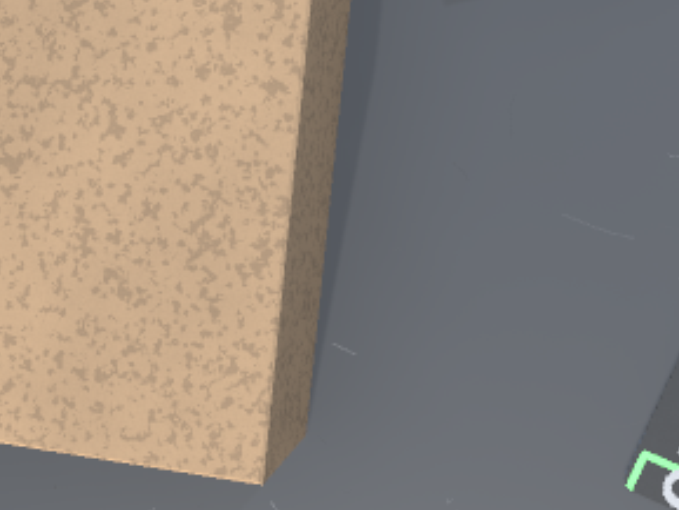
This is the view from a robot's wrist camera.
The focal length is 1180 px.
### Where along the depth axis is the spot at pixel (550, 156), counting from the camera?
approximately 29.8cm

### Where along the depth axis is the box at (66, 149), counting from the camera?
approximately 26.7cm

### Where along the depth axis is the spot at pixel (334, 278), counting from the camera?
approximately 31.0cm

